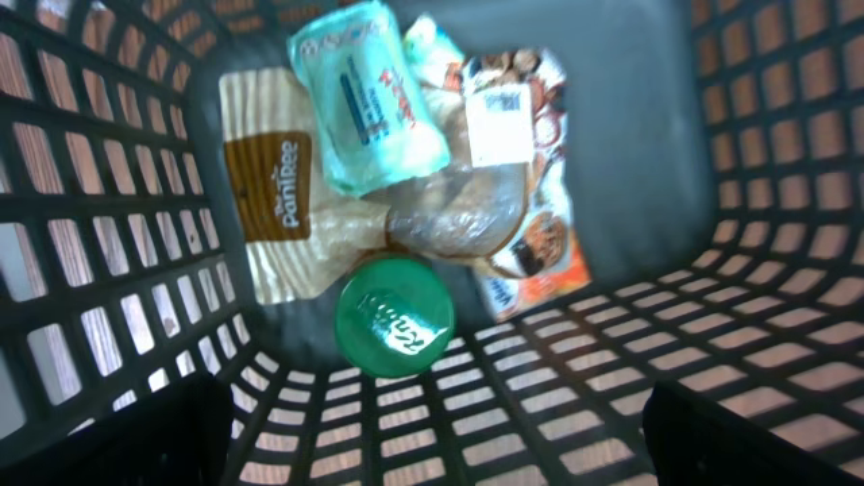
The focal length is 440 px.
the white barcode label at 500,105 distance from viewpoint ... 270 mm
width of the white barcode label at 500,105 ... 39 mm
